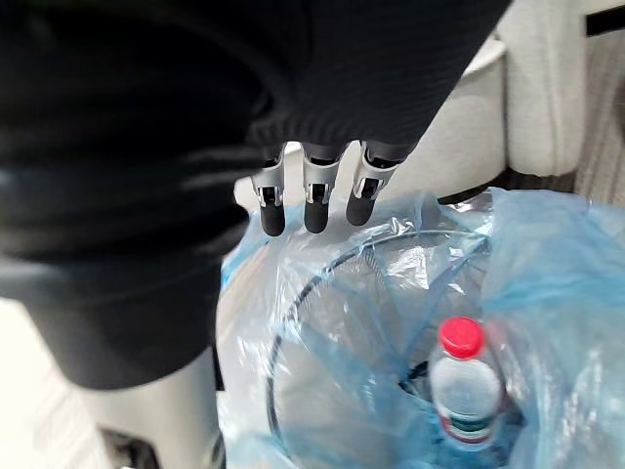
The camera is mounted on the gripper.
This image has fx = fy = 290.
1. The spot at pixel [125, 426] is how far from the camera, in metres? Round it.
about 0.06 metres
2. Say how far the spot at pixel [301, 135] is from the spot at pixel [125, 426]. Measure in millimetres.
about 77 millimetres
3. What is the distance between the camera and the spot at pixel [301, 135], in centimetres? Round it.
about 8 centimetres
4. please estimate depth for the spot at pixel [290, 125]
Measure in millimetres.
about 70 millimetres
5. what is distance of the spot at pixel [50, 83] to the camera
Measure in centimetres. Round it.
about 4 centimetres
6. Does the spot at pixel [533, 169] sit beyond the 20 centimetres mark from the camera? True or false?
true
